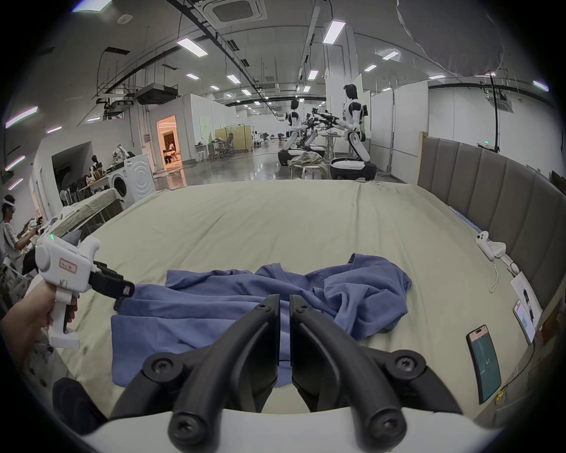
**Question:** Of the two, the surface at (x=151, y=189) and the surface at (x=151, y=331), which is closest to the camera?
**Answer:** the surface at (x=151, y=331)

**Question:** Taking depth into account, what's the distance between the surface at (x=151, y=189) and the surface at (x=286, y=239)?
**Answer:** 297.2 cm

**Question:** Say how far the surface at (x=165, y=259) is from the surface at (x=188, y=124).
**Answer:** 751.5 cm

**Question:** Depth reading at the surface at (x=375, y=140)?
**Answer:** 319.0 cm

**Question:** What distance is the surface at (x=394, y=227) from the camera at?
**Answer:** 47.0 cm

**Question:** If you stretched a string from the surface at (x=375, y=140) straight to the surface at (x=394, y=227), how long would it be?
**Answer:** 382.2 cm

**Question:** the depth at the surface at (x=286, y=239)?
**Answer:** 44.4 cm

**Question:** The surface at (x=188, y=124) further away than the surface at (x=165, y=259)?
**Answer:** yes

